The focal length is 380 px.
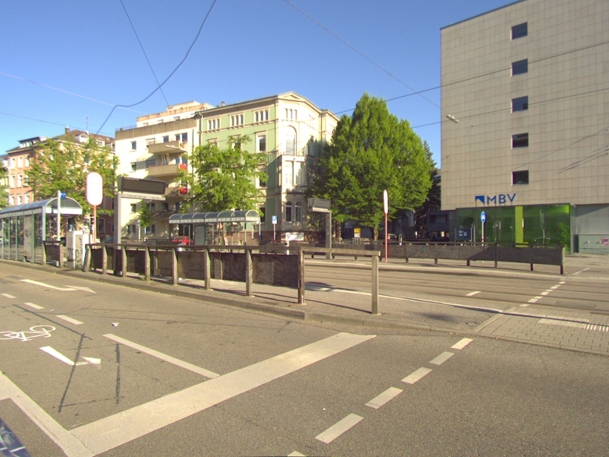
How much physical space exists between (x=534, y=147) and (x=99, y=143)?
163 ft

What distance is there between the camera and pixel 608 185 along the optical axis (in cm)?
3168

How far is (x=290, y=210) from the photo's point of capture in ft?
158

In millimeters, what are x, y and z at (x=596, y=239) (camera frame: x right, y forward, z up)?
(23623, 31925, -892)

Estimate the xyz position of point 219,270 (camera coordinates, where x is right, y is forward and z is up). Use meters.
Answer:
(-1.98, 8.72, -0.95)

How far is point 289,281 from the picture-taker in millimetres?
7432

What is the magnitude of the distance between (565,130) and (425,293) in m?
32.9

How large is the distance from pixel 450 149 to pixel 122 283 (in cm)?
3635

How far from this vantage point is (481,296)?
899 cm

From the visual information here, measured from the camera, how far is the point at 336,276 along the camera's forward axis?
45.4 feet

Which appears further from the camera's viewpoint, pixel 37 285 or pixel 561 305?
pixel 37 285

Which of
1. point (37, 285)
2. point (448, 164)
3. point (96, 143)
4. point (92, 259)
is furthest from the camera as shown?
point (96, 143)

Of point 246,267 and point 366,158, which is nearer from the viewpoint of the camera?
point 246,267

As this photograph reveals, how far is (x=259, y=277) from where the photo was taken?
7892mm

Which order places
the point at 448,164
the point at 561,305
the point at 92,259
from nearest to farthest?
the point at 561,305, the point at 92,259, the point at 448,164

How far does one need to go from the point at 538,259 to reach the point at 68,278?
17229 millimetres

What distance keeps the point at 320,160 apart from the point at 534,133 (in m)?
19.3

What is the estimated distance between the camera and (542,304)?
800 cm

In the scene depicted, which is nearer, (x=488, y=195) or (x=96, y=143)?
(x=488, y=195)

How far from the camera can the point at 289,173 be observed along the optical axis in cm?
4214

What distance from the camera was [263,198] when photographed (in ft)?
137

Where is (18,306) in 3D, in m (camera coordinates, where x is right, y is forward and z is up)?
(-5.78, 7.44, -1.53)

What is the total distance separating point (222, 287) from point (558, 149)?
3503 cm
